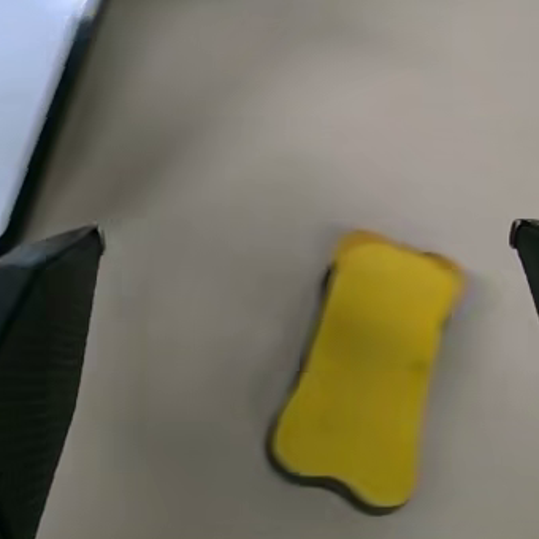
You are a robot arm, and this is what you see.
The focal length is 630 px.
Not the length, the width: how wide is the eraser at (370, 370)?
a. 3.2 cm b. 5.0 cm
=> a
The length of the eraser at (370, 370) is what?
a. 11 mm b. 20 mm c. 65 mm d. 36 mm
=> c
